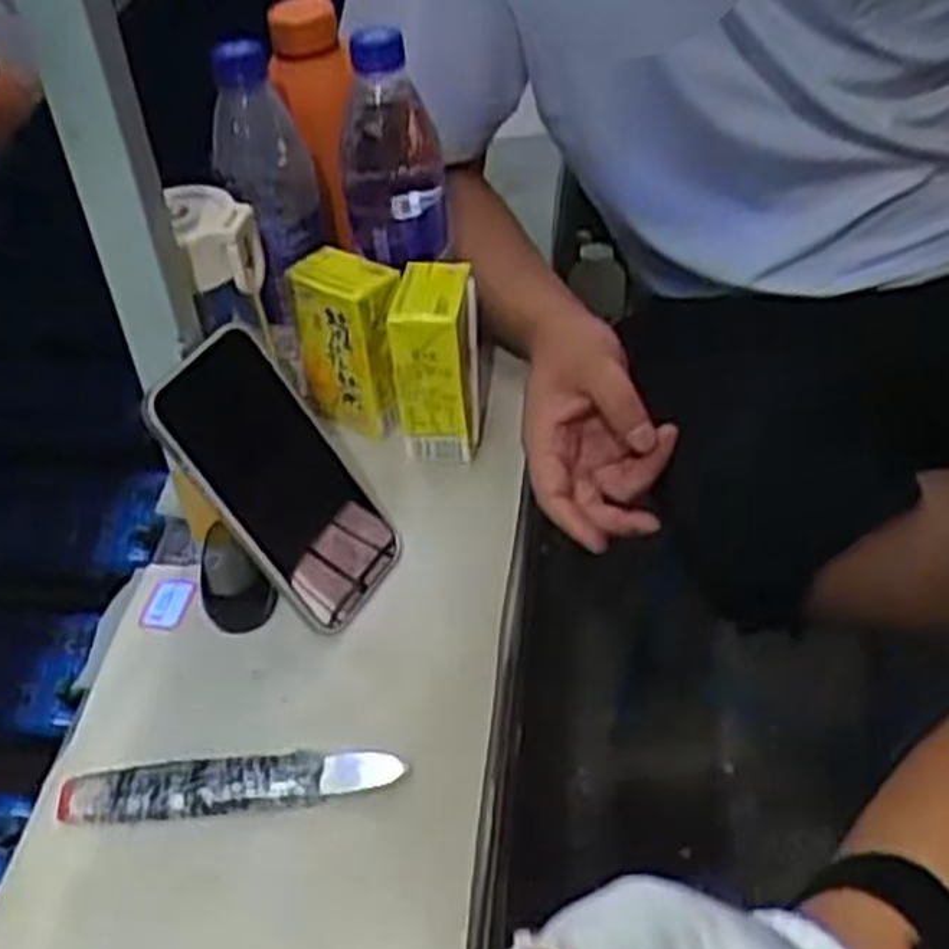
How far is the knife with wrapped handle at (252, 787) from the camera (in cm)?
54.2
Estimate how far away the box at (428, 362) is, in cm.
69.9
